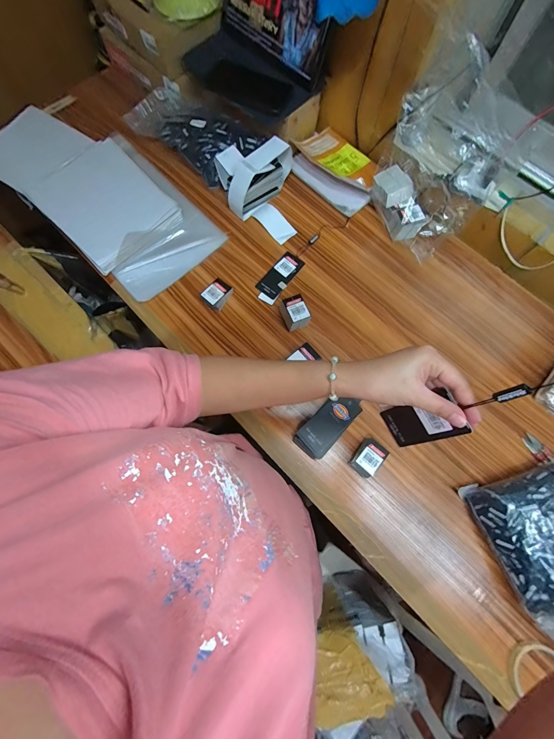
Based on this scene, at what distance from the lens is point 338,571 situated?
35.59 inches

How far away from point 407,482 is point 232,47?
1002 mm

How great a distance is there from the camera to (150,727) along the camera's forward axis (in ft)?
0.445

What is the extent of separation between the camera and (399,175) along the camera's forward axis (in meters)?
0.588

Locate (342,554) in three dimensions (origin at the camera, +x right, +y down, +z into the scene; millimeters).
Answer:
(195, 551, 918)

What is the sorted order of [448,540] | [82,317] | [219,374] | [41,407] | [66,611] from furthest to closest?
[82,317], [448,540], [219,374], [41,407], [66,611]

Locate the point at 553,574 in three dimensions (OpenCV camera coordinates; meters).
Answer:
(0.394, 0.292, 0.439)

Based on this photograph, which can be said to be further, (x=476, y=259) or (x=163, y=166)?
(x=163, y=166)

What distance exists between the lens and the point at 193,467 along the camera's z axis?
253mm

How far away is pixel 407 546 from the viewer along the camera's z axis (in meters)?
0.506

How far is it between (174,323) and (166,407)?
34.7 centimetres

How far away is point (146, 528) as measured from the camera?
20.4cm

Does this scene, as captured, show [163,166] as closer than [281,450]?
No

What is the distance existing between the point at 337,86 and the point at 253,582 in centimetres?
88.7

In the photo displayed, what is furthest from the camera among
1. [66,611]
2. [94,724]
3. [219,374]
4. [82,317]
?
[82,317]

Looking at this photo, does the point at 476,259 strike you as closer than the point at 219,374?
No

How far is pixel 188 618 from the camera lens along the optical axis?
0.178 m

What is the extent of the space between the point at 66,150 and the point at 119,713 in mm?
930

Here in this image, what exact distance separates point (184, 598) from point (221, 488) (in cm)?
8.5

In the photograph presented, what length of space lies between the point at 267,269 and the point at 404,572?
60.1cm

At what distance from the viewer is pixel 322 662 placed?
0.642m

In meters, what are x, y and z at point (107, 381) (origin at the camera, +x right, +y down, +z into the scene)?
(-0.159, 0.011, 0.291)

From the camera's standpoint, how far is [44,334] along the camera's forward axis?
62.4 centimetres
